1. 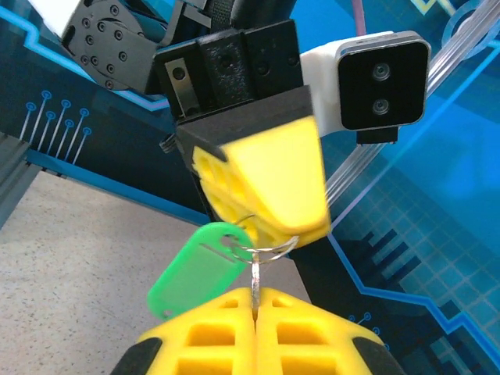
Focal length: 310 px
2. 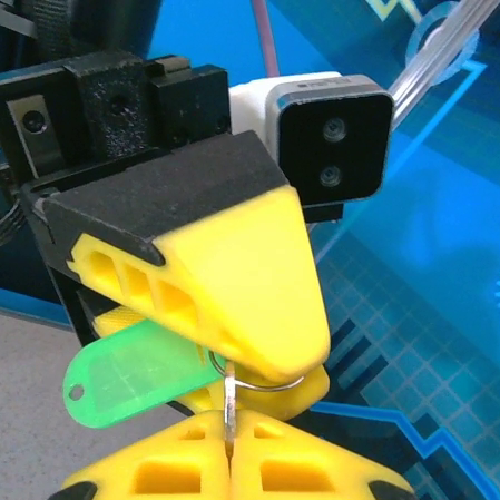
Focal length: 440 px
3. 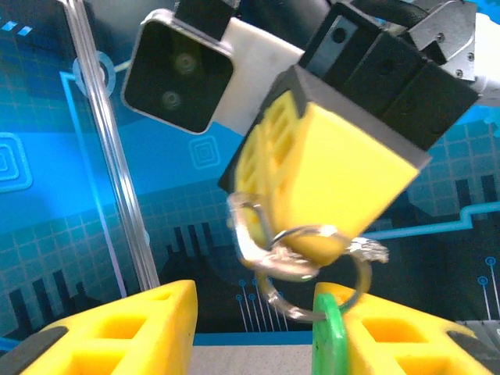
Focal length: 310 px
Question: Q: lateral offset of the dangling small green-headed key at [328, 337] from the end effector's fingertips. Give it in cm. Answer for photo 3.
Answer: 1.9 centimeters right

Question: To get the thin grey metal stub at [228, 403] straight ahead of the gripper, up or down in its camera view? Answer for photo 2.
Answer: Up

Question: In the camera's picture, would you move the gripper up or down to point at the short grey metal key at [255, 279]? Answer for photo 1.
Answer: Up

